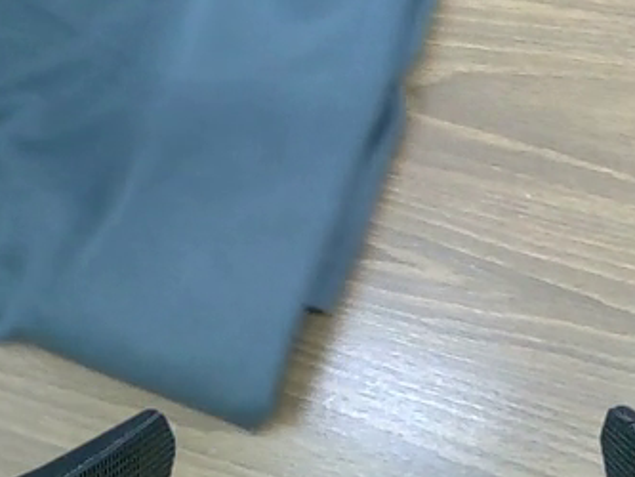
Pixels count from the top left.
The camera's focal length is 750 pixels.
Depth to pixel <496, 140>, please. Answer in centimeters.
29.6 cm

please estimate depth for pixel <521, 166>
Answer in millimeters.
288 mm

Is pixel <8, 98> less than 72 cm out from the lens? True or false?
True

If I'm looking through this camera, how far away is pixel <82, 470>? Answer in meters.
0.114 m

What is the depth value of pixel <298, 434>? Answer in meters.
0.281 m

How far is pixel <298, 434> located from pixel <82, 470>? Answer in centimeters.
17.4 cm

